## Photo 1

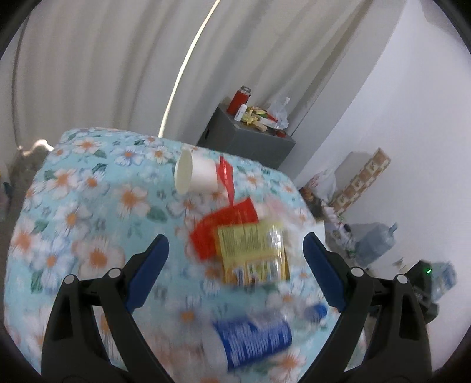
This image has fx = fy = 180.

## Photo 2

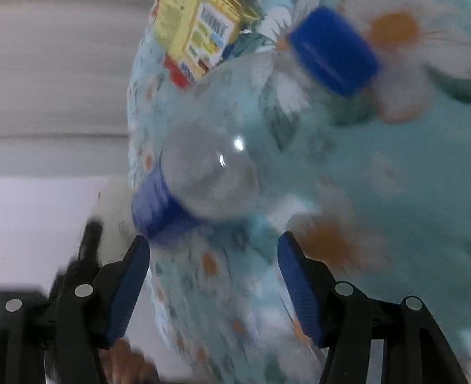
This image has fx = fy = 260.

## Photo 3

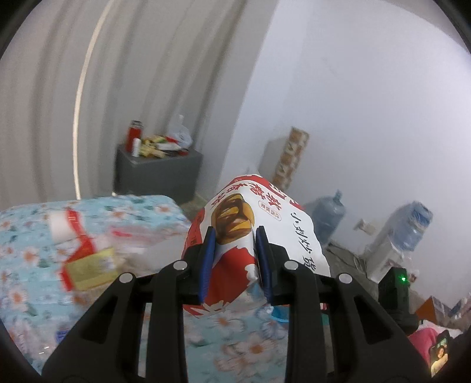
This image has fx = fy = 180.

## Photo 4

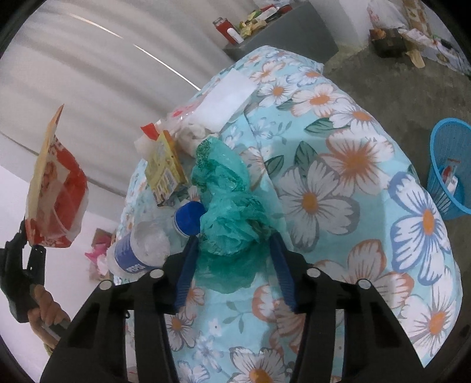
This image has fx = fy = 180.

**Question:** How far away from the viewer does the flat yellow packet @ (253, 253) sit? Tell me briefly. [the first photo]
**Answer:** Maybe 237 millimeters.

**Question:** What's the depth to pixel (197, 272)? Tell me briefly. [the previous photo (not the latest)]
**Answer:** 73 millimeters, roughly.

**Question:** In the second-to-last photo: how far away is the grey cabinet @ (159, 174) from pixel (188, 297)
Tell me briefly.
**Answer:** About 1082 millimeters.

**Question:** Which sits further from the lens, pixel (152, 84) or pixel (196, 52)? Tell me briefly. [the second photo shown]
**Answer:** Pixel (152, 84).

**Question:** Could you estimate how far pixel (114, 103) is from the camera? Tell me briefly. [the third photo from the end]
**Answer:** Somewhere near 1188 millimeters.

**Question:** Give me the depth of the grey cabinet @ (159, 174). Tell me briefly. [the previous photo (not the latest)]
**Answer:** Somewhere near 1034 millimeters.

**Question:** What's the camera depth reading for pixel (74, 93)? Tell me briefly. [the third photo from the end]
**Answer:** Maybe 1017 millimeters.

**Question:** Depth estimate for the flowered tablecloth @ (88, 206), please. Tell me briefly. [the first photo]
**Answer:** Estimated at 190 millimeters.

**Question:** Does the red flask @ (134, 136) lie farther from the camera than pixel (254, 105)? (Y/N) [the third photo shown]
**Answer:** N

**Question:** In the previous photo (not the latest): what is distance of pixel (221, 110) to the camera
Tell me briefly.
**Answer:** Estimated at 1313 millimeters.

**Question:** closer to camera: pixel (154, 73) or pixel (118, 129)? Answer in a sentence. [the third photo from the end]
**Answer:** It looks like pixel (154, 73) is nearer.

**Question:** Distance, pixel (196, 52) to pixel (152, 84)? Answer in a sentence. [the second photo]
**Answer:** I get 212 millimeters.

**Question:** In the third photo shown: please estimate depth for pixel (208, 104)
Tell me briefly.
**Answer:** Maybe 1370 millimeters.

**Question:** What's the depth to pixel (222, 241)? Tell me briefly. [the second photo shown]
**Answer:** 203 millimeters, roughly.

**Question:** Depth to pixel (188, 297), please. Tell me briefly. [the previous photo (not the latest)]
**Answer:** About 61 millimeters from the camera.

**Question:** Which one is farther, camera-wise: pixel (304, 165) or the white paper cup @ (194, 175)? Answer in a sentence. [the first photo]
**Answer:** Pixel (304, 165) is further away.

